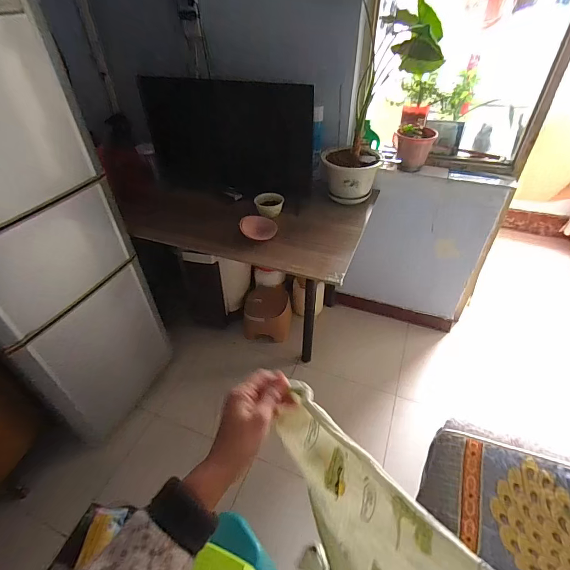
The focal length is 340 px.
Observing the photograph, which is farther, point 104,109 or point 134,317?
point 104,109

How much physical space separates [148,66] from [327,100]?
3.468 feet

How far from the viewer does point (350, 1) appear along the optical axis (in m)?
1.243

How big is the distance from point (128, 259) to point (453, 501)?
1.361m

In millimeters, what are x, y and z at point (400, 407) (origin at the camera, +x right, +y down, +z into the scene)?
(551, 585, 1633)

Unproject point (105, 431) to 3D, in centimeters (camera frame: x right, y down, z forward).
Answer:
(-78.7, 64.5, 149.7)

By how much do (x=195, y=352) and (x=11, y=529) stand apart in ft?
3.155

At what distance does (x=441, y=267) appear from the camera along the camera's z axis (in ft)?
5.603

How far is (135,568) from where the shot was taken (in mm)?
295

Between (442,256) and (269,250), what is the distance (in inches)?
33.90

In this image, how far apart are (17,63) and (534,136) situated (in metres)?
2.177

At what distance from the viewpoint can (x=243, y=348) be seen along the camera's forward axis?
74.54 inches

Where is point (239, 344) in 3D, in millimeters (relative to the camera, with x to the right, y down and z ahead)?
(-255, 332, 1900)

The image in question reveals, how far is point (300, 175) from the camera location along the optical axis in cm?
150.6

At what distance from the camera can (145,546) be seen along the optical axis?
0.306m

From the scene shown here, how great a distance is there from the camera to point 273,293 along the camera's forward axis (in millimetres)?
1938

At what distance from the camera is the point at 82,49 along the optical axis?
62.93 inches

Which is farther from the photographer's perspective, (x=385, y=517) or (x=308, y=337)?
(x=308, y=337)

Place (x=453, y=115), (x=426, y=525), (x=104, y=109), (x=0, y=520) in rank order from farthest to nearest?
(x=104, y=109) → (x=453, y=115) → (x=0, y=520) → (x=426, y=525)

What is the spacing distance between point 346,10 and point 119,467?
208.8 centimetres

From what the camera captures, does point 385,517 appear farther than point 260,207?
No

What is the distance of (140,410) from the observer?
162.5cm

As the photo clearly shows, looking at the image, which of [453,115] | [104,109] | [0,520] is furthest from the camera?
[104,109]
